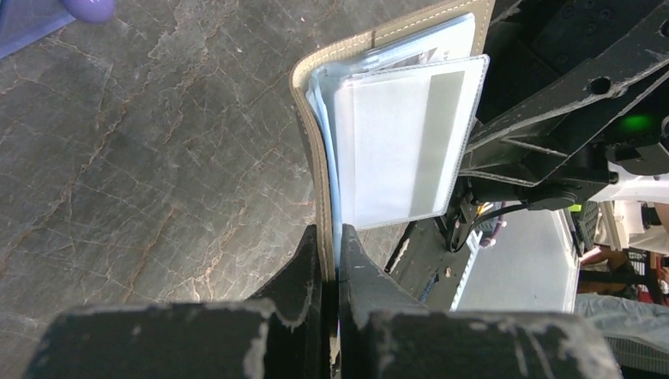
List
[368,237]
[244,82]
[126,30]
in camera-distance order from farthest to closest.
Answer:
[368,237]
[244,82]
[126,30]

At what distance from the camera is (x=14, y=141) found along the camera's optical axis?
0.16 m

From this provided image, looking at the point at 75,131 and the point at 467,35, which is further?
the point at 75,131

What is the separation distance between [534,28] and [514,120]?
67mm

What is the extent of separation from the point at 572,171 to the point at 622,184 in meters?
0.05

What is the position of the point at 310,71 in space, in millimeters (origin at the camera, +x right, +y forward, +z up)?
(-8, 124, 40)

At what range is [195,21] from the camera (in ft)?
0.75

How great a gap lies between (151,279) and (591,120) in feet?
0.81

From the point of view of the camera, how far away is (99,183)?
0.18 m

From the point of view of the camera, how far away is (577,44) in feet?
0.62

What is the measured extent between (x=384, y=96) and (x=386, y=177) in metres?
0.04

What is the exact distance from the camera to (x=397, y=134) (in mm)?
149

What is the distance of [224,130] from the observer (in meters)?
0.24

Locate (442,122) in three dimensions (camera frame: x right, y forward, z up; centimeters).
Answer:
(4.4, 15.0, 2.7)

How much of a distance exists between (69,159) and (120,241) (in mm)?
47

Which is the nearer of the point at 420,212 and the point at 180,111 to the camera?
the point at 420,212

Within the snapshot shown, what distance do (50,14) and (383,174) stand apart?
16.0cm

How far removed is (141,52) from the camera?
0.20 metres

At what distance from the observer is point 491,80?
0.719ft

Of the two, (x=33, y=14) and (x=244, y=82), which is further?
(x=244, y=82)

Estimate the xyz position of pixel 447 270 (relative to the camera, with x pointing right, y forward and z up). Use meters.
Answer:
(0.127, 0.417, -0.091)

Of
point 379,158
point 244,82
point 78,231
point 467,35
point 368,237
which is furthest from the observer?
point 368,237

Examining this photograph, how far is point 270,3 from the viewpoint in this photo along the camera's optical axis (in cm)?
27.1
